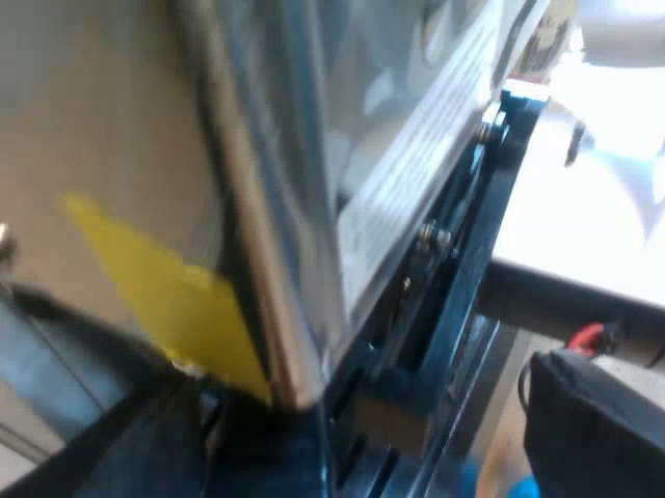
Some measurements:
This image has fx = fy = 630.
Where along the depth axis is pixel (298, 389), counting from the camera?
9.2 centimeters from the camera.
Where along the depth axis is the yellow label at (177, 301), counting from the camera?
9.0 centimeters from the camera.
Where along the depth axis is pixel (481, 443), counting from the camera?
28.4 centimeters from the camera.
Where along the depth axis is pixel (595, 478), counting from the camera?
9.2 centimeters from the camera.
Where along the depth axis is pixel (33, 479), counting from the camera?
8.0 centimeters from the camera.
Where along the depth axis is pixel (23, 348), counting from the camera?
20.2 centimeters from the camera.
